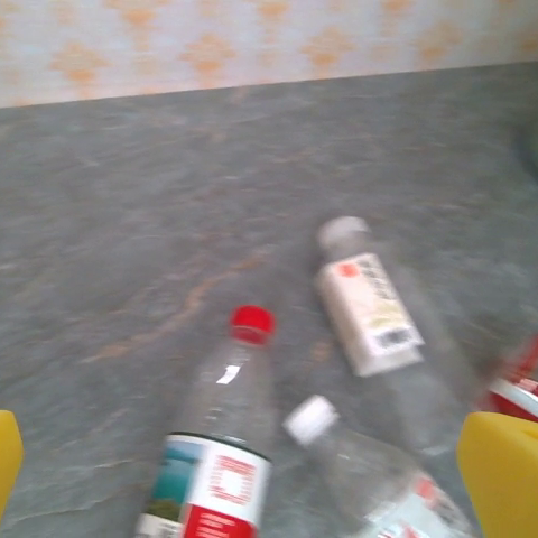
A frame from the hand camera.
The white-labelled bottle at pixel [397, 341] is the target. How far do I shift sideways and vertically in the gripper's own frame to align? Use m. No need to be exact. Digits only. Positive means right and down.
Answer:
0.11, 0.11
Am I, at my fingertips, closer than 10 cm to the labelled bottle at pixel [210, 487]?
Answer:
no
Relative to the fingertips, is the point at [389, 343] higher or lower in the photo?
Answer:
higher
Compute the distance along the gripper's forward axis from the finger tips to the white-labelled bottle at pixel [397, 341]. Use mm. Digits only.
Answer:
188
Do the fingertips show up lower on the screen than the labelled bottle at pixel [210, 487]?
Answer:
no
